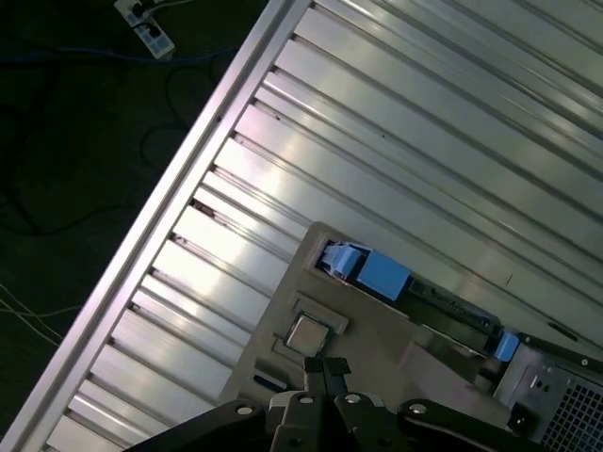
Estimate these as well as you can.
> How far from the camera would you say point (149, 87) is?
120.4 cm from the camera.
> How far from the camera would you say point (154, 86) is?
120.5 cm from the camera.
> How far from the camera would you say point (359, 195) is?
38.2 cm from the camera.
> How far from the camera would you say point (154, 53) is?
120.3 cm from the camera.
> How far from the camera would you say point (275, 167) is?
38.1 cm from the camera.
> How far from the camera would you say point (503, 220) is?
38.6 cm from the camera.
